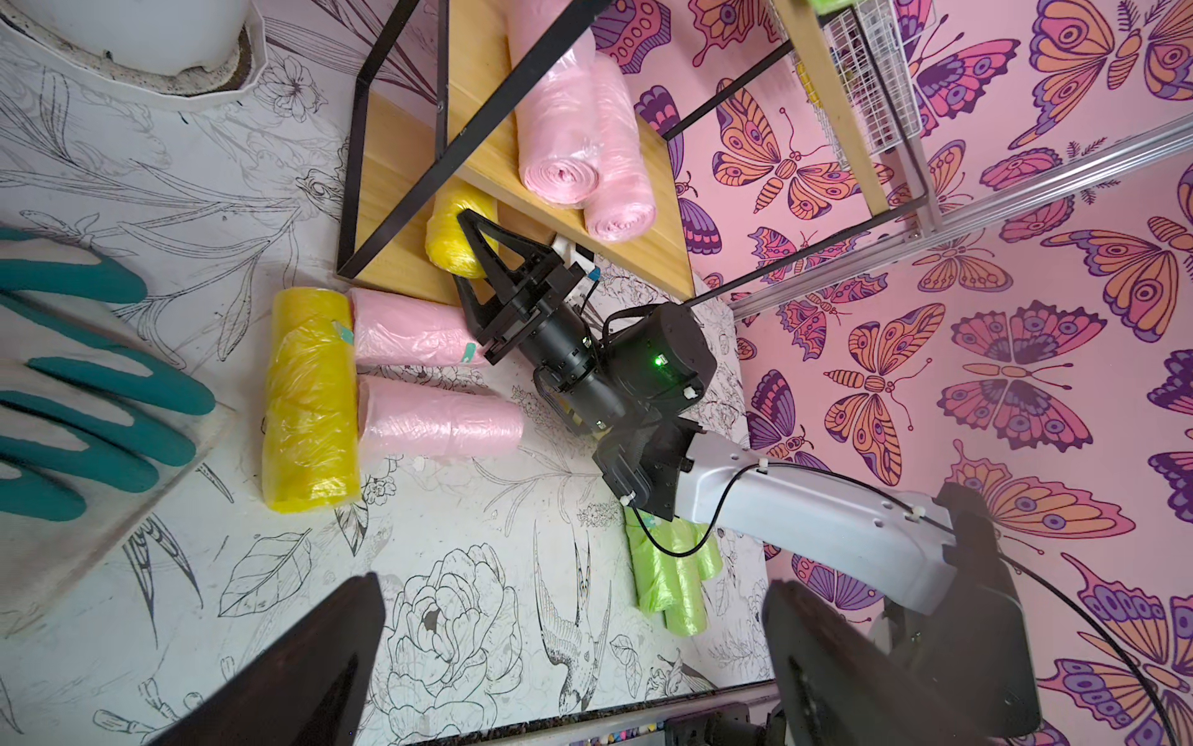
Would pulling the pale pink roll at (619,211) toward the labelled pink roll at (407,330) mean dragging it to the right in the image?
no
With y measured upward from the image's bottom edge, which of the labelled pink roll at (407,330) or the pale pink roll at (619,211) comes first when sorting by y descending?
the pale pink roll
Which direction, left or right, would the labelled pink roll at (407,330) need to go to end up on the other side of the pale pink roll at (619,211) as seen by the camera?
right
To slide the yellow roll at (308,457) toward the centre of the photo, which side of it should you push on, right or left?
left
